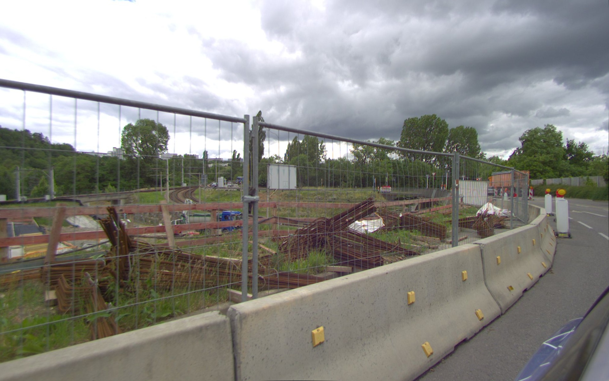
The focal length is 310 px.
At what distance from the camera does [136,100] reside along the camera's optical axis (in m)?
1.91

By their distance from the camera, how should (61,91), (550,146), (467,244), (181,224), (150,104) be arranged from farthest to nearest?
1. (550,146)
2. (467,244)
3. (181,224)
4. (150,104)
5. (61,91)

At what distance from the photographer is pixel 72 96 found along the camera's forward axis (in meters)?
1.73

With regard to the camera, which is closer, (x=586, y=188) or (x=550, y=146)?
(x=586, y=188)

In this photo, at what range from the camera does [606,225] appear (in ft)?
41.2

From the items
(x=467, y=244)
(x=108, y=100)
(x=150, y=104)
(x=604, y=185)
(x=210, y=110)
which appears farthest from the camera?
(x=604, y=185)

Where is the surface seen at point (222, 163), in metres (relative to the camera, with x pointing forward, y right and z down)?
(2.34, -0.58, -0.17)

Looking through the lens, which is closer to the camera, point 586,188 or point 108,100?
point 108,100

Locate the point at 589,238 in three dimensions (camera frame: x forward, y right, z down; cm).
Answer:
(953, 875, 150)

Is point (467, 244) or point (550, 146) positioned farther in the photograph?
point (550, 146)

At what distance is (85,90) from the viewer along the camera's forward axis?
1.75m

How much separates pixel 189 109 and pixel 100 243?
18.8ft

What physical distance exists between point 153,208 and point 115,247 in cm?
127

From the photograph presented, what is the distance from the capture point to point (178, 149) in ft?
6.94

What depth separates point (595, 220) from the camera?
46.8ft

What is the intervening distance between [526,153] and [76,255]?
8070 centimetres

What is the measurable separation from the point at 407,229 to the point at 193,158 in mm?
9067

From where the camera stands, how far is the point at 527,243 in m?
5.49

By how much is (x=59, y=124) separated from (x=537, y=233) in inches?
290

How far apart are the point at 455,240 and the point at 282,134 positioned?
8086 mm

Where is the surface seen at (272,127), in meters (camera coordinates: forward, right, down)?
(2.63, -0.23, -0.48)

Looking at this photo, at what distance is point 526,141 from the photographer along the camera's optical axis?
69969 mm

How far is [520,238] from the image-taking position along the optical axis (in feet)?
17.1
